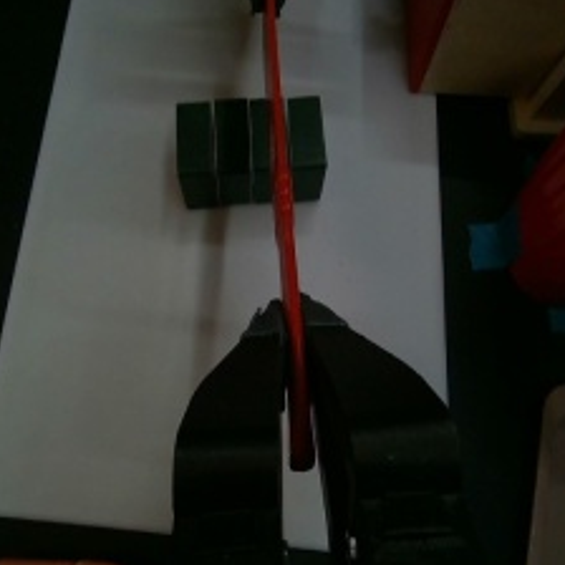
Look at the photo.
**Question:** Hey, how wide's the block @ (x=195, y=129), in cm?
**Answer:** 2.1 centimetres

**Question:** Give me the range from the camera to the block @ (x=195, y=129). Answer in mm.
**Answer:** 239 millimetres

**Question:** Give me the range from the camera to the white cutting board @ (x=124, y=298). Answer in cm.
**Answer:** 25.6 centimetres

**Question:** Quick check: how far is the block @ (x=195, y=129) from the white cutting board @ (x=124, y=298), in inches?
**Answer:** 3.7 inches

